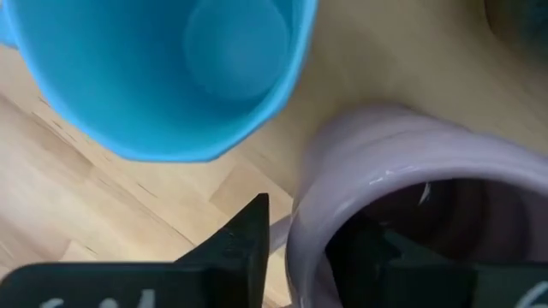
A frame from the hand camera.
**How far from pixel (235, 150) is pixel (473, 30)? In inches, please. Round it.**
The distance is about 7 in.

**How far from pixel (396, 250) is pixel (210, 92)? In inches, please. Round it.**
The distance is about 5 in.

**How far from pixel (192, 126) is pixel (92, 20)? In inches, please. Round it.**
The distance is about 2 in.

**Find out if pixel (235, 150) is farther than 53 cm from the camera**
no

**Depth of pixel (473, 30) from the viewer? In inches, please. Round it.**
Somewhere near 6 in.

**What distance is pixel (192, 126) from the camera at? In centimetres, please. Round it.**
Its depth is about 11 cm.

